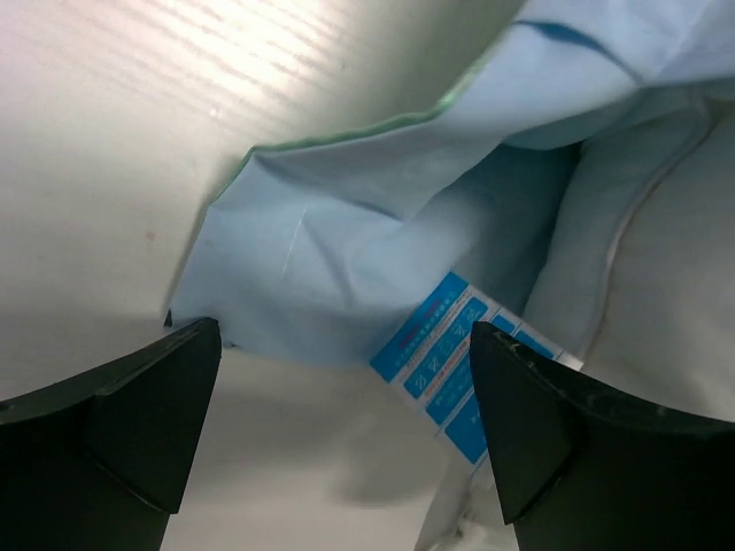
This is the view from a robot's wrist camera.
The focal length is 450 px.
distance left right from fingers to the blue tag @ (442, 367)? (Unit: mm)
=> 34 to the right
